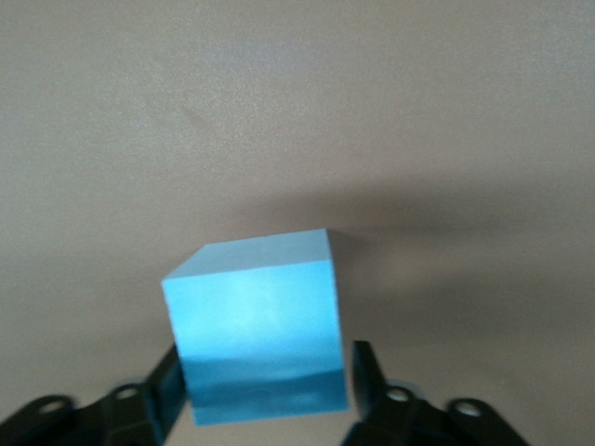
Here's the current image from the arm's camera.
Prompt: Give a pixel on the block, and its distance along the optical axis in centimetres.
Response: (255, 326), 12 centimetres

